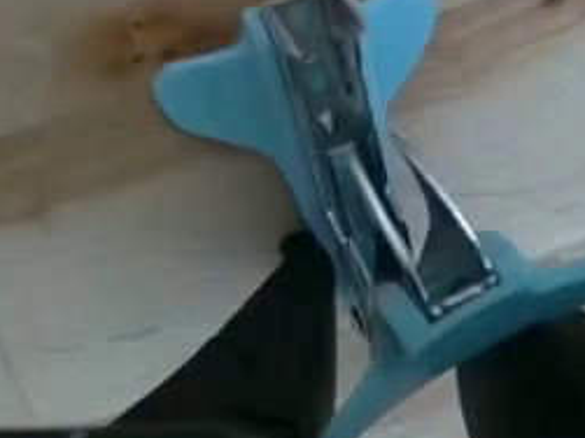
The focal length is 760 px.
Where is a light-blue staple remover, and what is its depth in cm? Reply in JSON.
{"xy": [290, 94], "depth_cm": 9.3}
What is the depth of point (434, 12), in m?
0.100
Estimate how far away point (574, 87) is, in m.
0.115
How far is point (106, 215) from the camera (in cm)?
9.9
